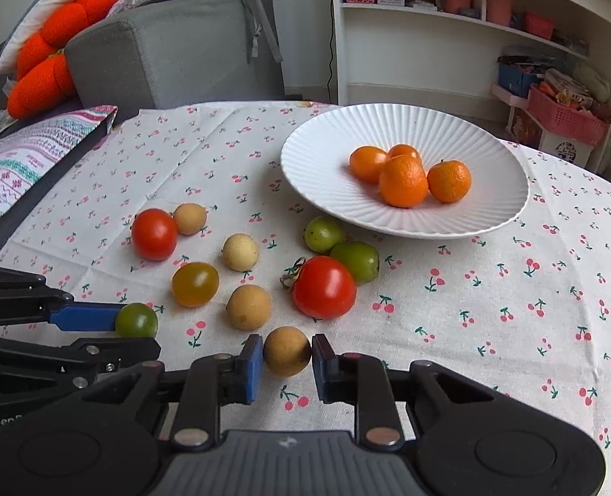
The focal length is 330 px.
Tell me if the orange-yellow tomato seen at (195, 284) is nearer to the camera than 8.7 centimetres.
No.
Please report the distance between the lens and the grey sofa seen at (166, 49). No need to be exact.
Approx. 45 centimetres.
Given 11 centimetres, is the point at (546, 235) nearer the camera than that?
No.
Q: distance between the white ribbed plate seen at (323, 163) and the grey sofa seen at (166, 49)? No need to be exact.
Approx. 41 centimetres.
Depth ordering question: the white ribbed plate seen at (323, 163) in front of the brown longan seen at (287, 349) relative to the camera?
No.
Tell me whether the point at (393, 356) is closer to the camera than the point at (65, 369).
No.
